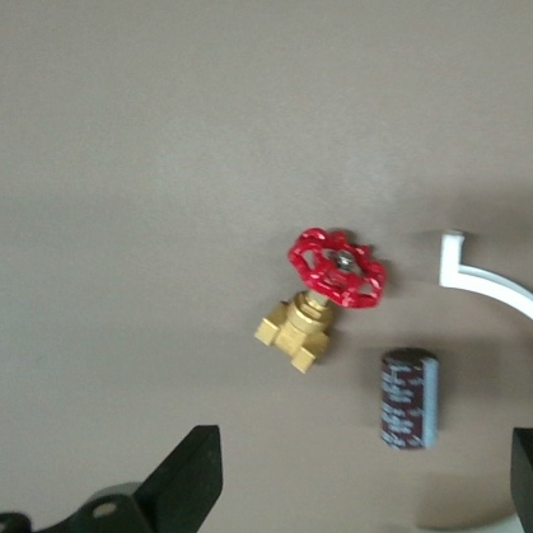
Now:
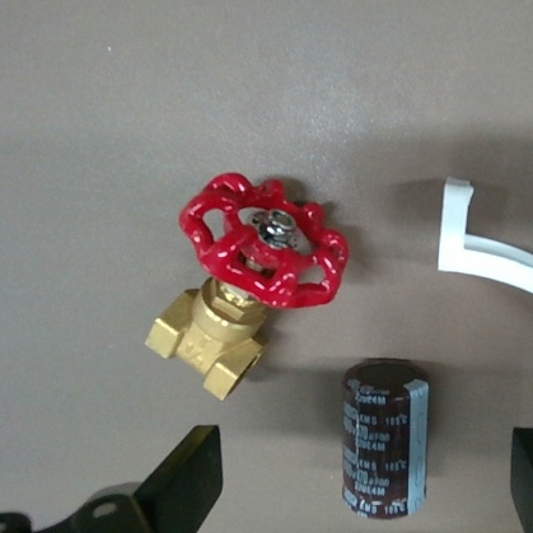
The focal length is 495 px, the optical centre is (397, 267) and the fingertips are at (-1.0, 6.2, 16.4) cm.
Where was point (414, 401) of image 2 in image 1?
[428, 371]
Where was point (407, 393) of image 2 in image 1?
[423, 366]
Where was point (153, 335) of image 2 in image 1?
[260, 329]
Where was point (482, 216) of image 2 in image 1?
[471, 253]
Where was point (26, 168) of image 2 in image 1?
[173, 222]
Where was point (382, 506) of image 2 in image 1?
[407, 440]
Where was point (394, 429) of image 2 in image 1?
[415, 387]
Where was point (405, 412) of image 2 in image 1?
[422, 378]
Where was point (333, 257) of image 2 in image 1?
[377, 279]
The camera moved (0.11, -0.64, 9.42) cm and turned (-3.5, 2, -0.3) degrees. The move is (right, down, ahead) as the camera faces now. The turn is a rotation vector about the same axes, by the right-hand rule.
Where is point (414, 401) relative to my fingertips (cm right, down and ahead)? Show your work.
In image 1: (428, 371)
Lens distortion: small
Corrected for the turn = (428, 371) rotated by (3.5, -2, 0.3) degrees = (410, 340)
Parallax in y = 340 - 401 = -61 px
Pixels from centre = 340 - 267 = 73 px
Depth = (focal length * move down - pixels from centre * move ahead) / parallax = (495 * (-0.64) - 73 * 9.42) / (-61) = (-316.8 - 687.66) / (-61) = -1004.46 / (-61) = 16.5 cm
Right of the camera = (x - centre x) * depth / focal length = (414 - 397) * 16.5 / 495 = 0.6 cm
Down from the camera = (y - centre y) * depth / focal length = (401 - 267) * 16.5 / 495 = 4.5 cm
From the fingertips = (right, down, depth) - fingertips = (0.6, 4.5, 16.5) - (-1.0, 6.2, 16.4) = (1.6, -1.7, 0.1) cm
If I closed now, would that point be between the fingertips? maybe
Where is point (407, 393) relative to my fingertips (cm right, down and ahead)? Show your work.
In image 1: (423, 366)
Lens distortion: small
Corrected for the turn = (423, 366) rotated by (3.5, -2, 0.3) degrees = (405, 335)
Parallax in y = 335 - 393 = -58 px
Pixels from centre = 335 - 267 = 68 px
Depth = (focal length * move down - pixels from centre * move ahead) / parallax = (495 * (-0.64) - 68 * 9.42) / (-58) = (-316.8 - 640.56) / (-58) = -957.36 / (-58) = 16.5 cm
Right of the camera = (x - centre x) * depth / focal length = (407 - 397) * 16.5 / 495 = 0.3 cm
Down from the camera = (y - centre y) * depth / focal length = (393 - 267) * 16.5 / 495 = 4.2 cm
From the fingertips = (right, down, depth) - fingertips = (0.3, 4.2, 16.5) - (-1.0, 6.2, 16.4) = (1.3, -2.0, 0.1) cm
If I closed now, would that point be between the fingertips? no
